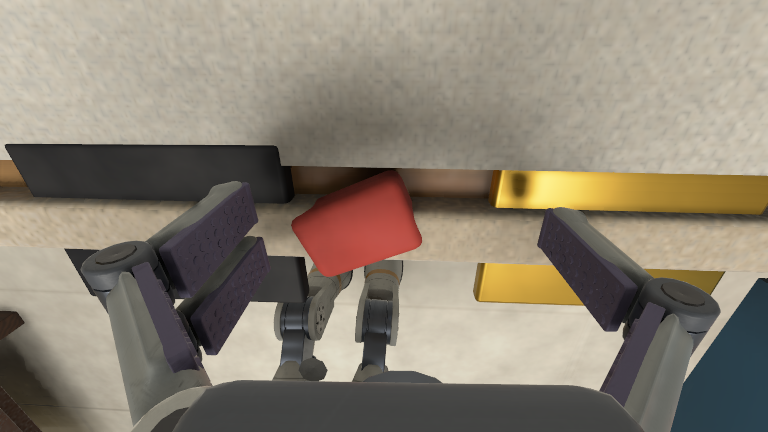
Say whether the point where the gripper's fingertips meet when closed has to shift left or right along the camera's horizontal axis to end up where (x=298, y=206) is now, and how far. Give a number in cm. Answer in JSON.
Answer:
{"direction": "left", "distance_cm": 4.9}

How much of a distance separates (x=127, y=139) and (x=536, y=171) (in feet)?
0.640

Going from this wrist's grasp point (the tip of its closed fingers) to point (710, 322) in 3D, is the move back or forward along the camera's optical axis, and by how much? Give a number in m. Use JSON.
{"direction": "back", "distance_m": 0.059}

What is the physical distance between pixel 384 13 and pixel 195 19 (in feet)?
0.247

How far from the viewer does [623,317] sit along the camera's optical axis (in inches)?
3.50

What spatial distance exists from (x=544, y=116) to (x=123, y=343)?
15.6 cm

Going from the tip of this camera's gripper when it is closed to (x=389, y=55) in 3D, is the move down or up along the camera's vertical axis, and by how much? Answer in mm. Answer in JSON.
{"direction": "up", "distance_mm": 70}

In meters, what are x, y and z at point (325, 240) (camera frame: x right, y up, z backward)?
(-0.029, -0.012, -0.153)

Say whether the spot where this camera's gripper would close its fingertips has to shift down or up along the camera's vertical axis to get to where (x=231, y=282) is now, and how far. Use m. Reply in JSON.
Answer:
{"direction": "down", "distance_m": 0.019}

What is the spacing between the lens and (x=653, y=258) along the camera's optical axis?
0.498ft

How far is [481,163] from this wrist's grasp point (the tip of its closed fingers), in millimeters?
50

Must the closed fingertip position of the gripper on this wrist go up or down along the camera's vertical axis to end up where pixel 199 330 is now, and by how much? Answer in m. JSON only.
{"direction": "down", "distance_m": 0.032}

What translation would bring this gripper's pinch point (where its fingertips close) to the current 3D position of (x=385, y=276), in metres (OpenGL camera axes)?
(-0.002, -0.157, -0.688)

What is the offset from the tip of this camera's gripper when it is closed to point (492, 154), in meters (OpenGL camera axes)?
(0.044, 0.033, -0.008)

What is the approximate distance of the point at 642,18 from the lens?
11.4cm

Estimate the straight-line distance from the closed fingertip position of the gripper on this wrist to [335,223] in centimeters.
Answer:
3.3

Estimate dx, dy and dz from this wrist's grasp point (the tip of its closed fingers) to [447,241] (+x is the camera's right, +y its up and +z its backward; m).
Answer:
(0.026, -0.008, -0.021)

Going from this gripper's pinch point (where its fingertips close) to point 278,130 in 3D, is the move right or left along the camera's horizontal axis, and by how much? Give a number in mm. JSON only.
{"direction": "left", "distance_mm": 55}

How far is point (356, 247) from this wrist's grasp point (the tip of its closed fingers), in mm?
31

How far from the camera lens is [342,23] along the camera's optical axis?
120 mm
